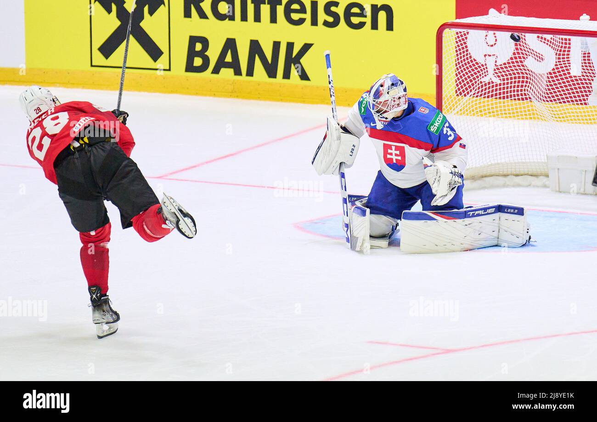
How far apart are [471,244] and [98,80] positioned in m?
10.9

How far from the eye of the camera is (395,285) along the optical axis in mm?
9453

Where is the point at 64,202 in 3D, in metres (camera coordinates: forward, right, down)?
(7.91, -0.92, -0.03)

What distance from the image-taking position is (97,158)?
7.86 m

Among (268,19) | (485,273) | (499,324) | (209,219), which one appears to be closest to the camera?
(499,324)

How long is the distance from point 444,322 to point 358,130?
2998 millimetres

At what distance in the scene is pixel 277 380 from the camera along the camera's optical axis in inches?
281

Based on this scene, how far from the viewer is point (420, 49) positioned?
18562 millimetres

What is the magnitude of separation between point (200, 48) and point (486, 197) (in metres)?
7.21

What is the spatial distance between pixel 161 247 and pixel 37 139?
10.2ft

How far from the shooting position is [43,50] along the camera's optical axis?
21344 mm

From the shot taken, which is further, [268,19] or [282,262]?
[268,19]

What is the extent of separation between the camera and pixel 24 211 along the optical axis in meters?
12.6

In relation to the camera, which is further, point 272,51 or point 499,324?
point 272,51

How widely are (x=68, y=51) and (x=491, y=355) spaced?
14.1m

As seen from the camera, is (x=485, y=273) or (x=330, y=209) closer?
(x=485, y=273)

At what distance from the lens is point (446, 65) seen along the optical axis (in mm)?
15258

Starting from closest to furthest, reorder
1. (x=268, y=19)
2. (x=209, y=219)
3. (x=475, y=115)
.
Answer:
(x=209, y=219), (x=475, y=115), (x=268, y=19)

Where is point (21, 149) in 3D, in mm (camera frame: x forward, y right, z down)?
(16359, -2247, -502)

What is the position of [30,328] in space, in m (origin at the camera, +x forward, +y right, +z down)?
(8.41, -1.12, 0.49)

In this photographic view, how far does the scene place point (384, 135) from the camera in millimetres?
10594

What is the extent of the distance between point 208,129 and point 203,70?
102 inches

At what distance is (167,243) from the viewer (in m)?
11.1
